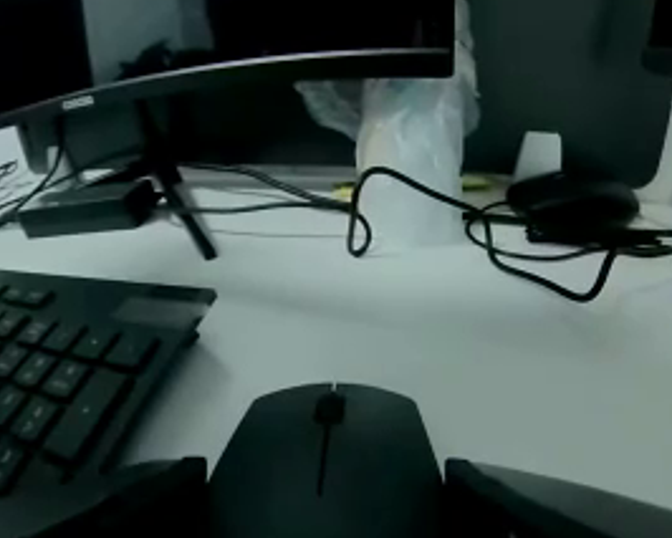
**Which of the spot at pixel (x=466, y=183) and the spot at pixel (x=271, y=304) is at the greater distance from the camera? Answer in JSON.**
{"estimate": "spot at pixel (x=466, y=183)"}

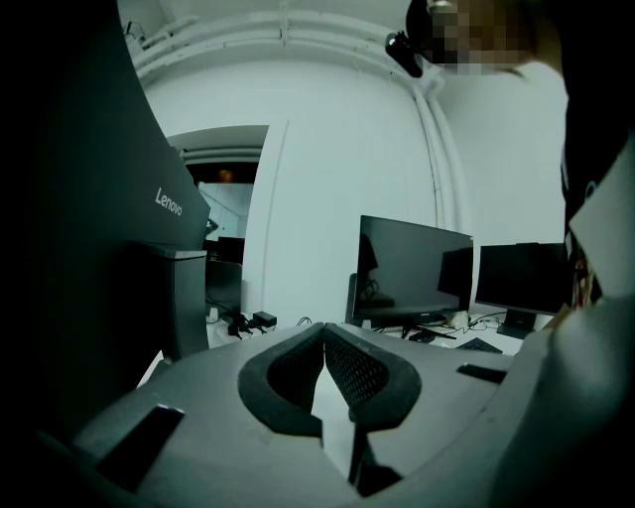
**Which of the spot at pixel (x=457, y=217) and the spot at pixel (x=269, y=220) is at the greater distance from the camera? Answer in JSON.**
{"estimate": "spot at pixel (x=457, y=217)"}

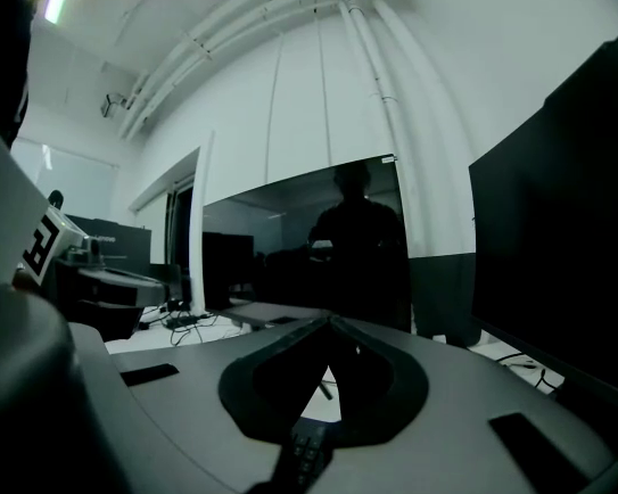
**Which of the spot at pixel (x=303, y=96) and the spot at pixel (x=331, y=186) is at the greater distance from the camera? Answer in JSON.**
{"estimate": "spot at pixel (x=303, y=96)"}

